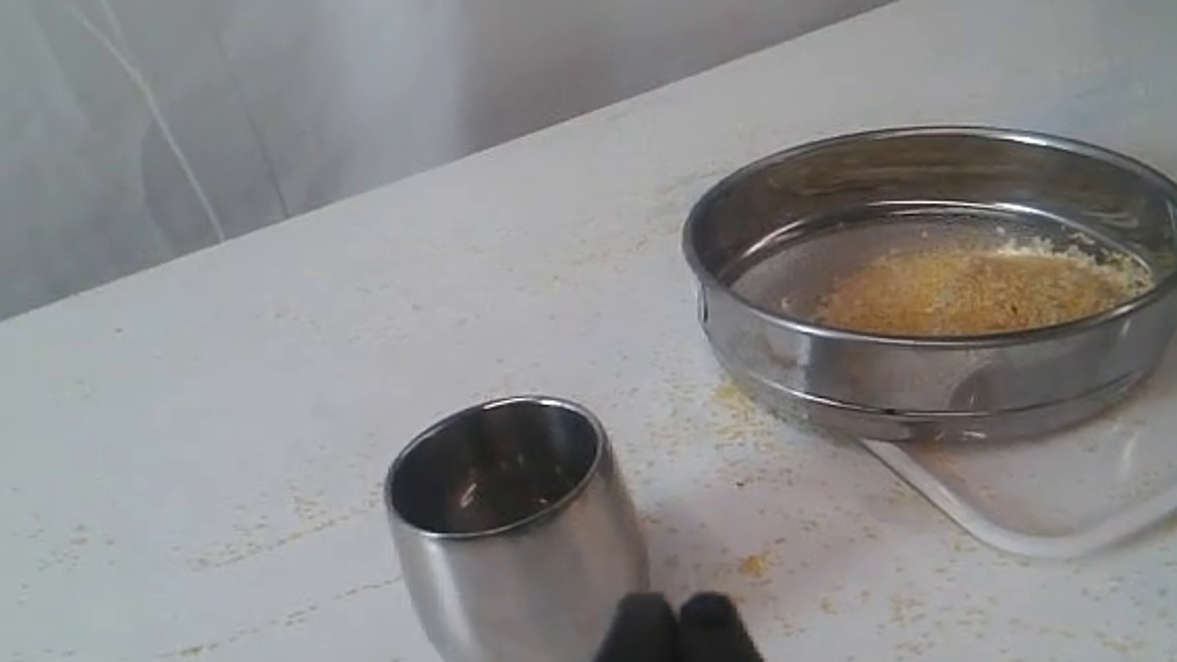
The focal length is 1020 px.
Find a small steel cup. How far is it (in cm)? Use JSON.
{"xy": [519, 540], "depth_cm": 28.0}
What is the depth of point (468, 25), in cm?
76.3
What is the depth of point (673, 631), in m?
0.10
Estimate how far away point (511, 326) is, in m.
0.52
